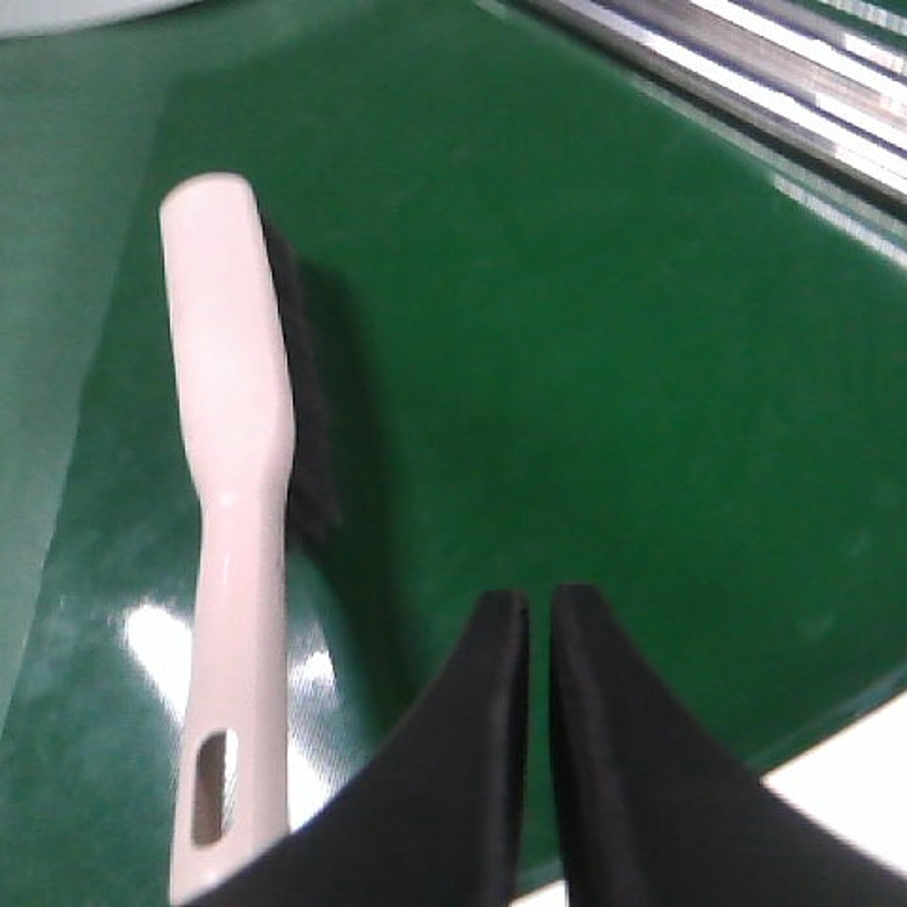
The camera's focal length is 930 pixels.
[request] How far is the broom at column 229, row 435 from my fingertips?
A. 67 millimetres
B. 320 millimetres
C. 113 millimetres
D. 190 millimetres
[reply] D
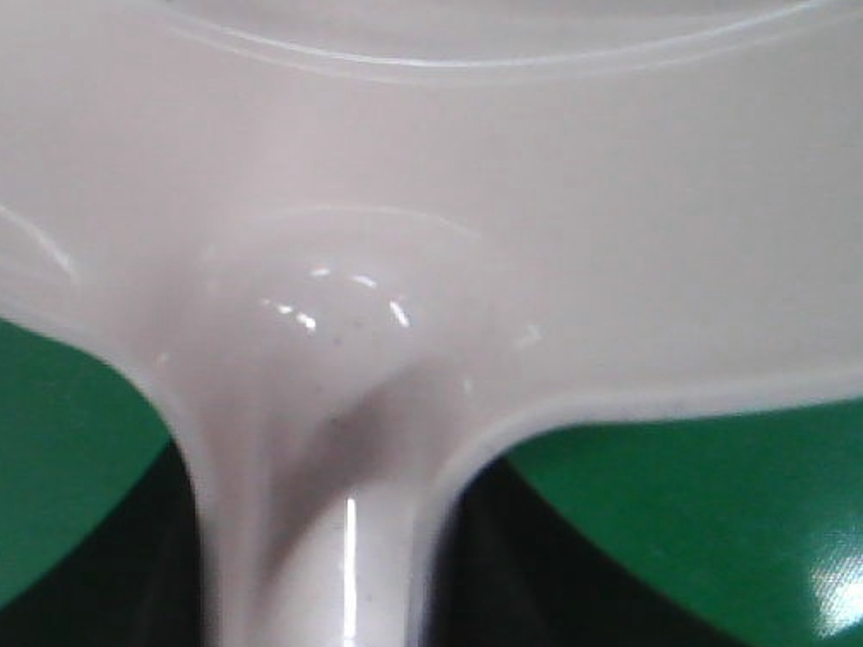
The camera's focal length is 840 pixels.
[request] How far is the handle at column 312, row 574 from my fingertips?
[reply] 18 millimetres
